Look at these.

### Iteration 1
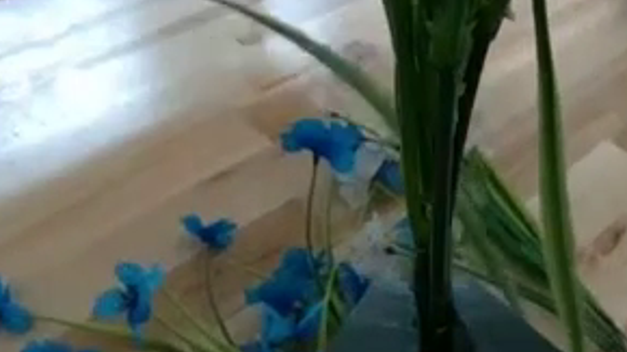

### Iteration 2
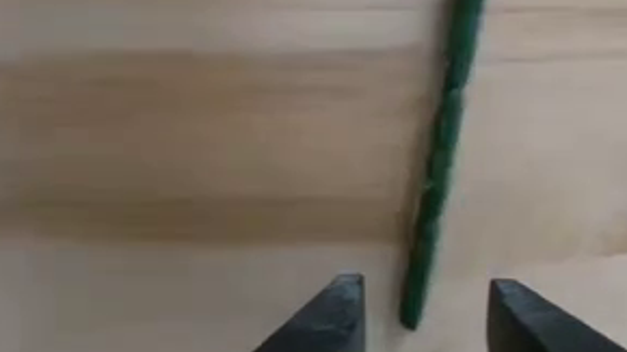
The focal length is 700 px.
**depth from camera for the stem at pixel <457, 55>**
approx. 10.4 cm

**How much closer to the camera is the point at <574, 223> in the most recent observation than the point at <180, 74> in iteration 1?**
36.4 cm

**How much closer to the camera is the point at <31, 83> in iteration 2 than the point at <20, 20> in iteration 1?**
43.1 cm

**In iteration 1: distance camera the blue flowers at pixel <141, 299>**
approx. 27.8 cm

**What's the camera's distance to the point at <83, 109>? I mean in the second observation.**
approx. 9.4 cm

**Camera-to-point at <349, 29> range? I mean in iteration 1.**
approx. 52.8 cm

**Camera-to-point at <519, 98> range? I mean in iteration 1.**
approx. 47.5 cm

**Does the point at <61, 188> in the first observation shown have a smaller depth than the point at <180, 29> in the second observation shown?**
no

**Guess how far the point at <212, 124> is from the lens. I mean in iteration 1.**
approx. 44.7 cm

